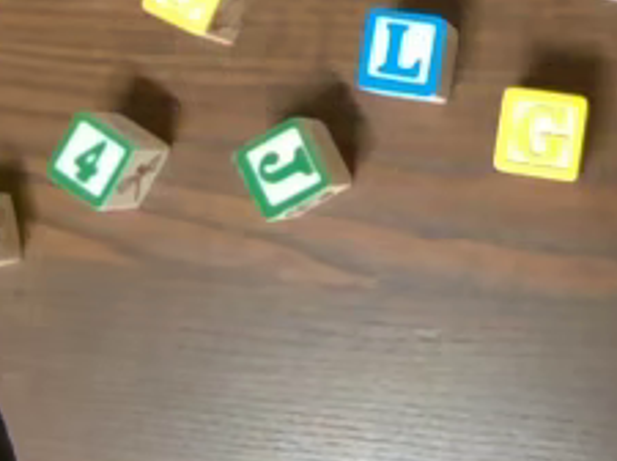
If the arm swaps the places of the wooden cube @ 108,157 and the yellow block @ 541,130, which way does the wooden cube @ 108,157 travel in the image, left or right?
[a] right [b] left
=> a
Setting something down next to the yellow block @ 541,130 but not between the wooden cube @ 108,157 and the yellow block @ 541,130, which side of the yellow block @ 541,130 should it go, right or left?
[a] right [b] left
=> a
